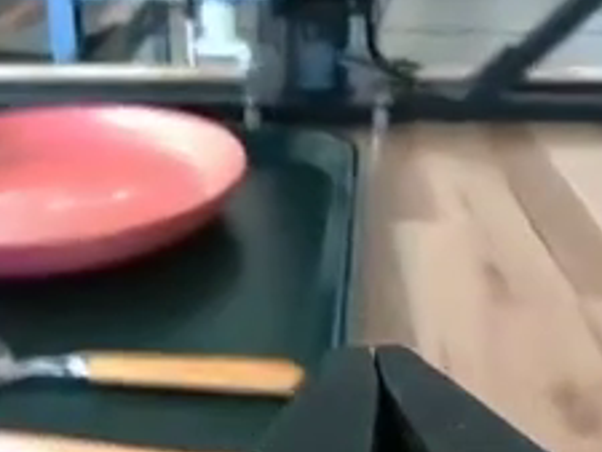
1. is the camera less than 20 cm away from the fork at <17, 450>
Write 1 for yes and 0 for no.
0
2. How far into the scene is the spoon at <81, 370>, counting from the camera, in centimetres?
40.2 cm
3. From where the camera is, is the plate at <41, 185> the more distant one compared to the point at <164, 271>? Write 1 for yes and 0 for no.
1
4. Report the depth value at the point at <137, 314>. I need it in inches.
18.1 in
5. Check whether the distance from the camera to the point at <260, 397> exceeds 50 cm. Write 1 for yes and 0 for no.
0
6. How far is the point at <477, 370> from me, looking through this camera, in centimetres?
41.0 cm
